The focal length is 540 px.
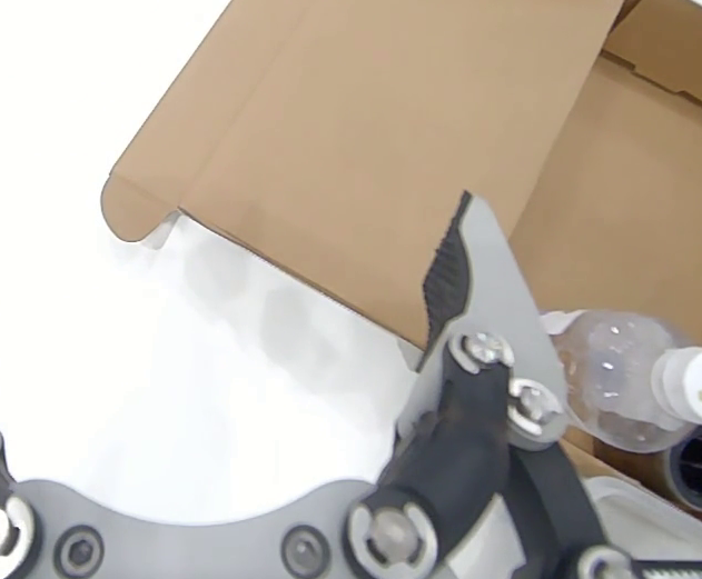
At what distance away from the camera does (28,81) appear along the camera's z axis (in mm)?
383

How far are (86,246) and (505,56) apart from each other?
0.345 m

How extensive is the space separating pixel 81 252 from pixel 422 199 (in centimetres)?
25.6

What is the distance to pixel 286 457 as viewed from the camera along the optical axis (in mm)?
404

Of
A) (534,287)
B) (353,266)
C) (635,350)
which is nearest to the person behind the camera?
(635,350)

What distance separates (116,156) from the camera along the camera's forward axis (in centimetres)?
39.3

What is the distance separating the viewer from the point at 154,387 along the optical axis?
1.278 ft

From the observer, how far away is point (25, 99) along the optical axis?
1.252 ft

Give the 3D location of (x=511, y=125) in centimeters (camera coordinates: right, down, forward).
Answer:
(11.0, -11.2, 38.5)

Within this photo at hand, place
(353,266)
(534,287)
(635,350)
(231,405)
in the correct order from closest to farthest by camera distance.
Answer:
(635,350) → (353,266) → (231,405) → (534,287)

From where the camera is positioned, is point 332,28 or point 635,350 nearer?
point 635,350

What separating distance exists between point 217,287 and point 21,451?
18.8 centimetres

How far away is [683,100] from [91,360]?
0.510m

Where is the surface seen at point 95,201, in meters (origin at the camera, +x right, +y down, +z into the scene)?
(-0.199, -0.065, 0.388)

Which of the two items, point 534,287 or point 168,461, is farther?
point 534,287

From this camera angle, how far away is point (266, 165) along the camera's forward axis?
38.8 centimetres

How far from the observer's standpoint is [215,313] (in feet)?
1.312

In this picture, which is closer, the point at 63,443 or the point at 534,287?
the point at 63,443

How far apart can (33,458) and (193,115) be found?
0.285m

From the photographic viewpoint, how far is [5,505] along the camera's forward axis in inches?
2.32

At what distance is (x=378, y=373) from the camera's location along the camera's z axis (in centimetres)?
41.8

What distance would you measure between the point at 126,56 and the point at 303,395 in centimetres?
30.7

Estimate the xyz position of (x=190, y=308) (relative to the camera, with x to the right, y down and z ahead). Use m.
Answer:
(-0.118, 0.017, 0.397)
